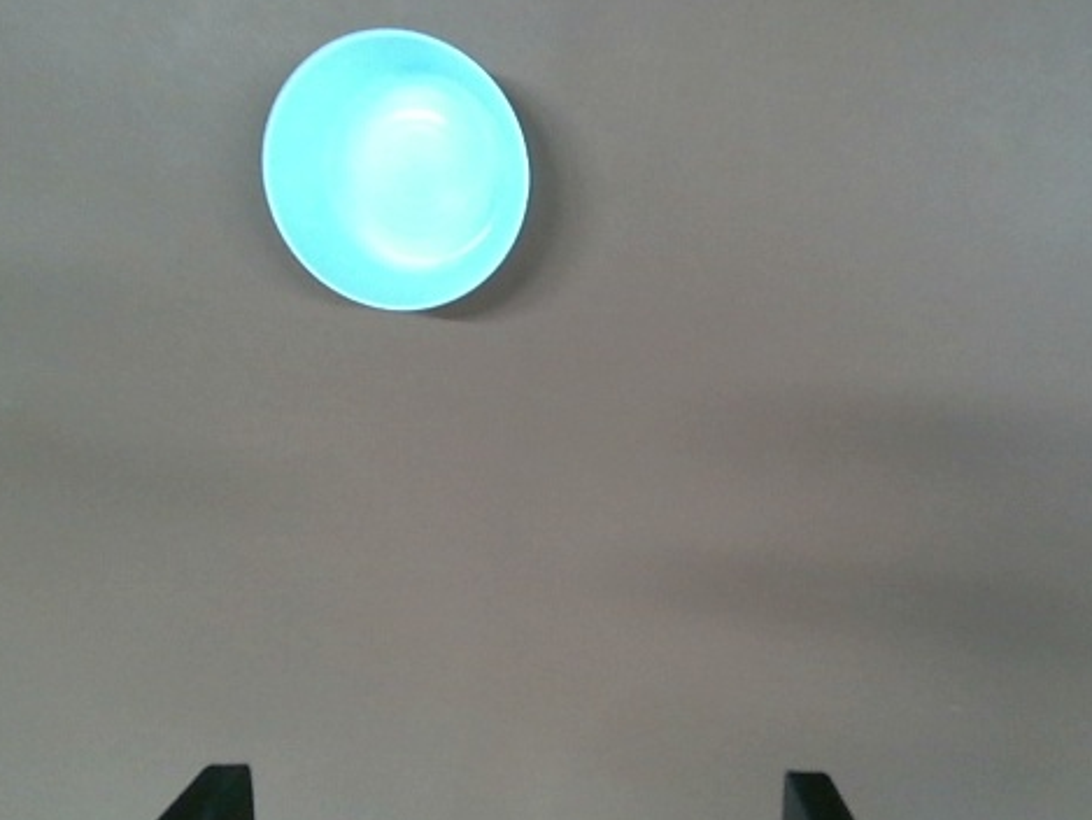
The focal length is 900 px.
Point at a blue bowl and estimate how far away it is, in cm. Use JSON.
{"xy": [396, 154], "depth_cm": 42.9}
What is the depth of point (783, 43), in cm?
41.2
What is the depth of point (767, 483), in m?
0.476
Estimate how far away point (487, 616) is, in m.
0.506
